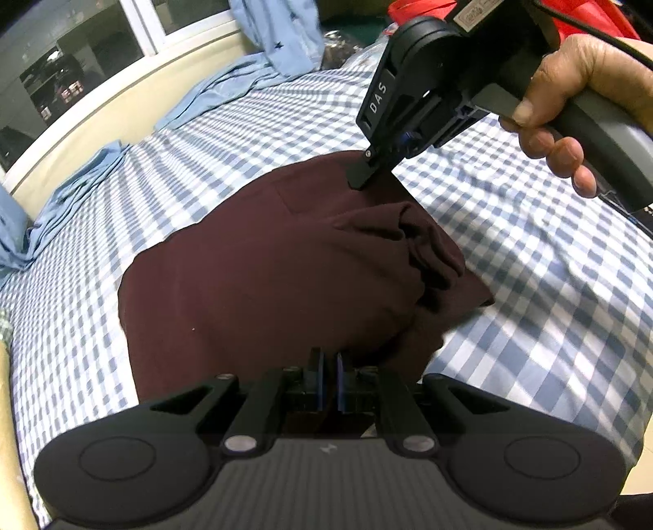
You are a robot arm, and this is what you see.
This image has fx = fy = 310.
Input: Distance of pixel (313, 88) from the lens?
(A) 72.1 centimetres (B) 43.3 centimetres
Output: A
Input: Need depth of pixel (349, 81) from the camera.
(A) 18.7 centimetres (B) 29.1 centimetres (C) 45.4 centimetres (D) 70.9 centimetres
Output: D
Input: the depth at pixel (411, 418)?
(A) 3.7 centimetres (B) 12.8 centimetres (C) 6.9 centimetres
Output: C
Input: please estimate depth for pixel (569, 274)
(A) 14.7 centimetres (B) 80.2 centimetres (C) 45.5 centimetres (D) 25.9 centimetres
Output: D
